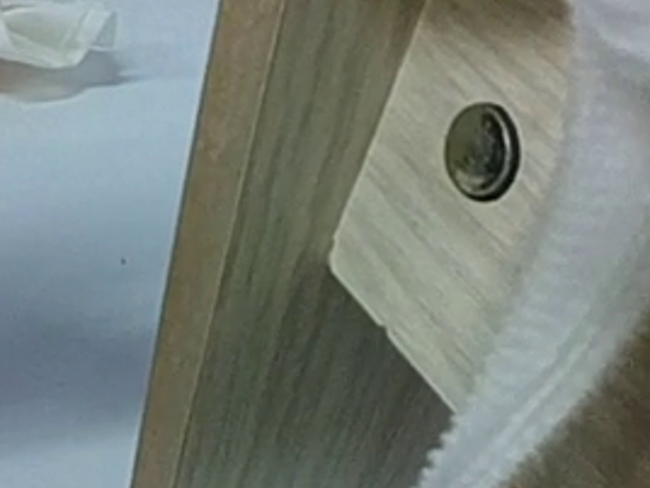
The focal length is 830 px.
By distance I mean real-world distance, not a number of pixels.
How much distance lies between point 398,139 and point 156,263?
14.7 cm

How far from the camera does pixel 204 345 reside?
0.110 metres

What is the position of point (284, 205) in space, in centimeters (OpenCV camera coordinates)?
(-0.5, -0.5, 10.0)

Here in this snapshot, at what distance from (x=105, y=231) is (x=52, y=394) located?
0.244 ft

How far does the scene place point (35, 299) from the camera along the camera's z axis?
0.674 ft

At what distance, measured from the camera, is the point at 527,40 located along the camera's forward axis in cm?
8.1

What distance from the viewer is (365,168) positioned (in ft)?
0.334

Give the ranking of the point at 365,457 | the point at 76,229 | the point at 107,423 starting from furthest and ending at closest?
the point at 76,229, the point at 107,423, the point at 365,457

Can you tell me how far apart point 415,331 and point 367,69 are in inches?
1.19

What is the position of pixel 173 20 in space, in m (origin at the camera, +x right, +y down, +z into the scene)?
(-0.084, -0.126, 0.452)

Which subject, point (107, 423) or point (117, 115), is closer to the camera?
point (107, 423)

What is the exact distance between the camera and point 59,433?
6.57 inches

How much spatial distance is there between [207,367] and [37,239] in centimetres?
13.7

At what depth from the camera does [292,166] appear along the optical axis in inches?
3.82

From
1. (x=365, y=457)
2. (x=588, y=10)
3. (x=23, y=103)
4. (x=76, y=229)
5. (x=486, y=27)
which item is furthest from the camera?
(x=23, y=103)

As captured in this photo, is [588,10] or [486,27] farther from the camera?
[486,27]

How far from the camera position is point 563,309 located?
65 mm

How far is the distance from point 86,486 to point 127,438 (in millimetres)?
17

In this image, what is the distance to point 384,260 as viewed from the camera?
0.100 meters

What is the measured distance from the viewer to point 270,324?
0.368 ft

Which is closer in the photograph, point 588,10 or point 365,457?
point 588,10

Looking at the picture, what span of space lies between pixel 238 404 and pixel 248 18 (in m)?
0.057

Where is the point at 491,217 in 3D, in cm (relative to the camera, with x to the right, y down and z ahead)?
(1.7, -0.3, 8.7)
